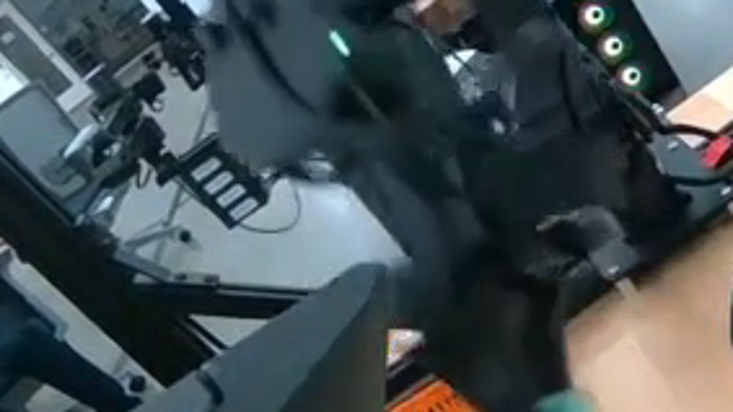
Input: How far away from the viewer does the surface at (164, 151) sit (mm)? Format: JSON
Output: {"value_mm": 2006}
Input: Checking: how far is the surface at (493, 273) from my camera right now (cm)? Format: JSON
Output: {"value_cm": 36.6}
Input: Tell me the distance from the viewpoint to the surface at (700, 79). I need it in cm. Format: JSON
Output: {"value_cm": 252.1}
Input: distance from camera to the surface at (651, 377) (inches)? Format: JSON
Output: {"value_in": 22.1}
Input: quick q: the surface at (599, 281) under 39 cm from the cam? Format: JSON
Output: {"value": false}
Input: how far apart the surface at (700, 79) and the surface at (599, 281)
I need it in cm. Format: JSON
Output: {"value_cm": 210.5}
